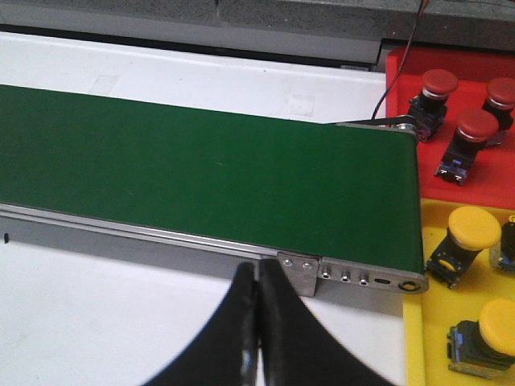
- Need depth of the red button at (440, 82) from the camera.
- 418 millimeters.
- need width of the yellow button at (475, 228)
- 37 millimeters.
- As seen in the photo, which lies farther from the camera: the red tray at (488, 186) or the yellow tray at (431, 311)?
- The red tray.
